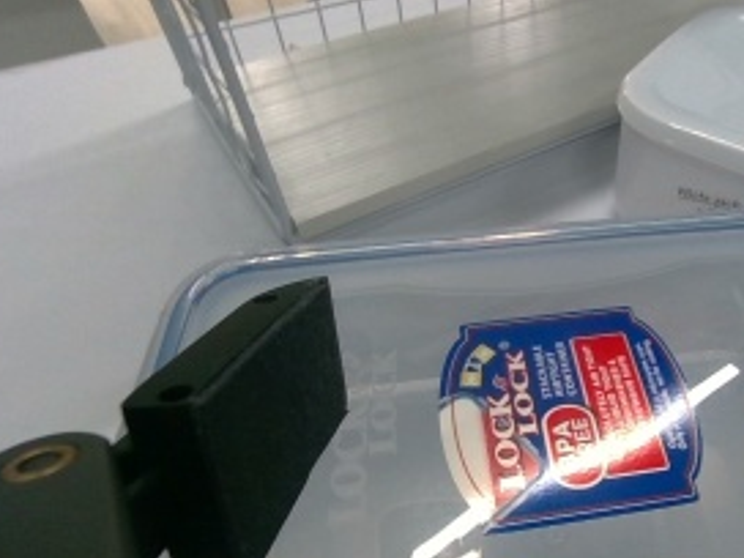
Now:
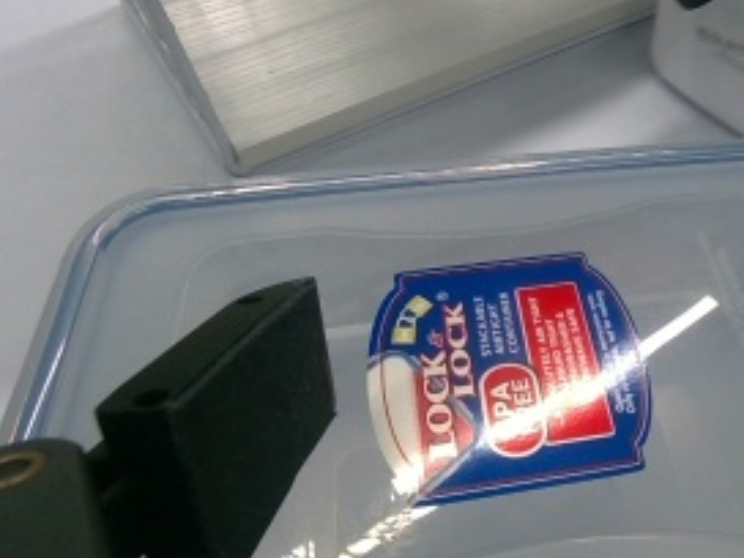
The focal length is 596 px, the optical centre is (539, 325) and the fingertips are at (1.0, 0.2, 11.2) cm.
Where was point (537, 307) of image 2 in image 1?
[591, 355]
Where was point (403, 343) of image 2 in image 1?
[470, 386]
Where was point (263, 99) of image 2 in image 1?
[321, 178]
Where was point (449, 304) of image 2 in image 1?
[511, 352]
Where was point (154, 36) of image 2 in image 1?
[230, 123]
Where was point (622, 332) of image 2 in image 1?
[670, 377]
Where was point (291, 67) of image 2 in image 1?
[344, 150]
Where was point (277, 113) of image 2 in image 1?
[333, 190]
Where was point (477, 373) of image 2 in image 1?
[539, 413]
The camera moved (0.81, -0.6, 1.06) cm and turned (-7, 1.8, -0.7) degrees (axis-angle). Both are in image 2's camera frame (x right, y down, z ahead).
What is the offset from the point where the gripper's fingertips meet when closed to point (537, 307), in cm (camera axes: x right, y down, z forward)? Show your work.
Match in image 1: (591, 355)
Lens distortion: small
Without the rotation = (591, 355) rotated by (7, -1.8, 0.7) degrees = (572, 283)
Parallax in x = 572 − 537 = 35 px
Pixels from centre = 572 − 539 = 33 px
Depth = (focal length × move right − pixels from centre × move ahead) / parallax = (596 × 0.81 − 33 × 1.06) / 35 = (482.76 − 34.98) / 35 = 447.78 / 35 = 12.8 cm
Right of the camera = (x − centre x) × depth / focal length = (537 − 539) × 12.8 / 596 = 0.0 cm
Down from the camera = (y − centre y) × depth / focal length = (307 − 325) × 12.8 / 596 = -0.4 cm
Offset = (right, down, depth) − fingertips = (0.0, -0.4, 12.8) − (1.0, 0.2, 11.2) = (-1.0, -0.6, 1.6) cm
Would the fingertips close on that exact spot? no
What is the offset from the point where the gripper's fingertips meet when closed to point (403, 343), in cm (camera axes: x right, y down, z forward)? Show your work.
Match in image 1: (470, 386)
Lens distortion: small
Without the rotation = (470, 386) rotated by (7, -1.8, 0.7) degrees = (451, 312)
Parallax in x = 451 − 403 = 48 px
Pixels from centre = 451 − 539 = -88 px
Depth = (focal length × move right − pixels from centre × move ahead) / parallax = (596 × 0.81 − (-88) × 1.06) / 48 = (482.76 − (-93.28)) / 48 = 576.04 / 48 = 12.0 cm
Right of the camera = (x − centre x) × depth / focal length = (403 − 539) × 12.0 / 596 = -2.7 cm
Down from the camera = (y − centre y) × depth / focal length = (343 − 325) × 12.0 / 596 = 0.4 cm
Offset = (right, down, depth) − fingertips = (-2.7, 0.4, 12.0) − (1.0, 0.2, 11.2) = (-3.7, 0.2, 0.8) cm
Would the fingertips close on that exact spot? maybe
